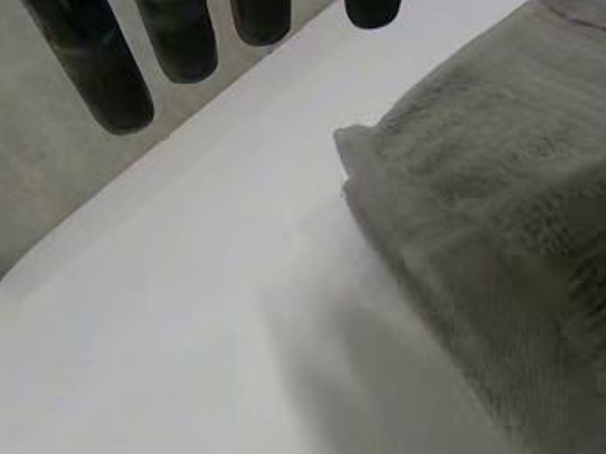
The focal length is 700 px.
How far back from the lens is point (362, 232)? In cm, please.
26.9
How much more depth does point (419, 16) have than point (243, 358)? In cm, please.
18.0
Is the separation between point (426, 426) and the camera under 40 cm? Reply YES or NO.
YES
Tell me the distance from the viewpoint to point (148, 162). In cm, please.
63.6
How far does point (234, 36) lie from the point of view of this shot? In cm, please.
65.6
How far does point (68, 111) lie from the point of view of this shot? In cm, please.
66.1
How far do you reckon point (68, 111) is from point (243, 358)? In cm, please.
46.6
Can you measure point (234, 36) to point (148, 162)? In cm, please.
13.7
